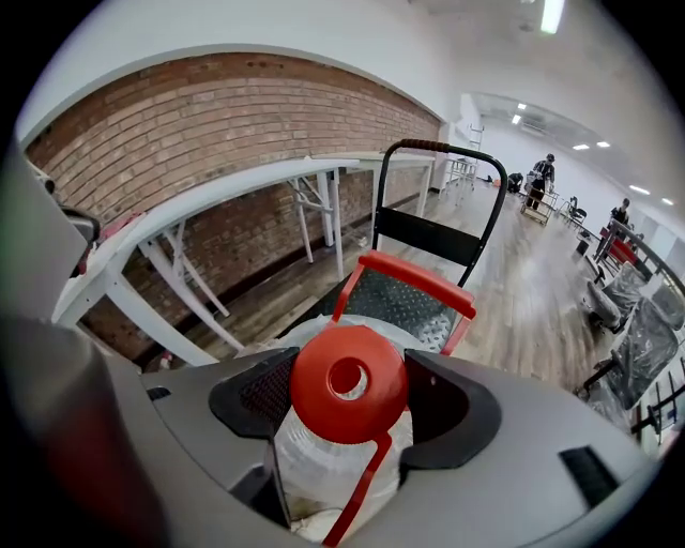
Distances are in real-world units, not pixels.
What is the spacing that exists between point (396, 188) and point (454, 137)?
2.261 metres

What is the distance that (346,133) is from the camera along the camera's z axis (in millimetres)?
1049

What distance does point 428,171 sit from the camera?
114.1 centimetres

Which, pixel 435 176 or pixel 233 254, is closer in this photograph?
pixel 233 254

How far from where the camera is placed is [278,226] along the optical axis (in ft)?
3.470

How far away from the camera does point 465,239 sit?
0.551 m

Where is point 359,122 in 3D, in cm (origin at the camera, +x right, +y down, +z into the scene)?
(8.2, -127.1, 107.0)

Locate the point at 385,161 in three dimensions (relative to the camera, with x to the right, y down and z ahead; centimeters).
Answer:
(15.8, -48.3, 60.7)

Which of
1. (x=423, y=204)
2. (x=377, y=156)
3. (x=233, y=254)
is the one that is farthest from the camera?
(x=423, y=204)

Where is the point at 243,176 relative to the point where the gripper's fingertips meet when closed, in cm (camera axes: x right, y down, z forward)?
(-38.7, -41.5, 37.9)

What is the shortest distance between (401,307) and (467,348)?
0.452 m

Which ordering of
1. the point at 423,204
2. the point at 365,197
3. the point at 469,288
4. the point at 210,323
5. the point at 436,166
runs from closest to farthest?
the point at 210,323 → the point at 469,288 → the point at 423,204 → the point at 365,197 → the point at 436,166

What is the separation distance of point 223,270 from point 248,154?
0.712 m

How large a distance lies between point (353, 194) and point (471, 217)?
1.896 meters

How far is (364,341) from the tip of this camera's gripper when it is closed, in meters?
0.031

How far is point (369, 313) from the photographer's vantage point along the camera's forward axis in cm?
71.7

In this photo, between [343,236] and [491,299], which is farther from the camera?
[343,236]

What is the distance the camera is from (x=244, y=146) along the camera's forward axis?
2.125ft

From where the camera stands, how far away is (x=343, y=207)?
1.408 meters

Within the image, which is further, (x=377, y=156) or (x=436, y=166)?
(x=436, y=166)

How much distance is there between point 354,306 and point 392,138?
6.013 feet

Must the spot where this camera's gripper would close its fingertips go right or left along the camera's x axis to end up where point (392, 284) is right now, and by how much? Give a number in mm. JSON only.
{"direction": "right", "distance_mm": 235}

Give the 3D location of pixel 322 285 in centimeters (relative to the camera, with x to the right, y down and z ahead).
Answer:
(-18.2, 8.5, 109.7)

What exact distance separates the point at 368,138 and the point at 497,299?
1.717m

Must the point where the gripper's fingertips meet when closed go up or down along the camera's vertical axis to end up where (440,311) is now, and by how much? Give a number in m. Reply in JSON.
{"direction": "down", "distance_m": 0.133}

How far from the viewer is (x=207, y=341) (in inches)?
29.92

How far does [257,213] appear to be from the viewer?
35.53 inches
